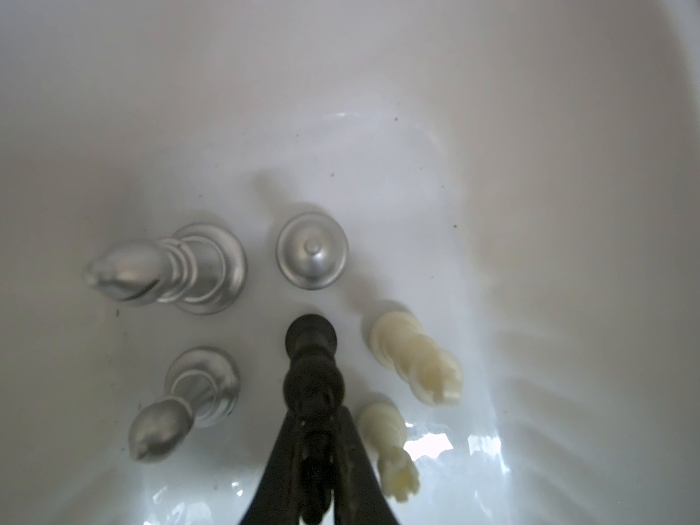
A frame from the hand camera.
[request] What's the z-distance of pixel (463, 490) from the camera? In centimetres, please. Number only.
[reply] 11.5
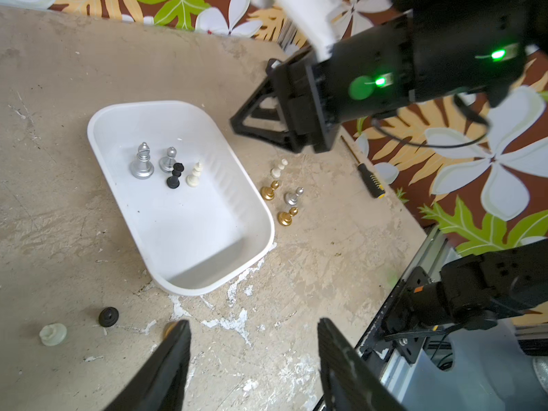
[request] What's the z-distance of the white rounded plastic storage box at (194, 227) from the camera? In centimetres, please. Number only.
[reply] 31.7
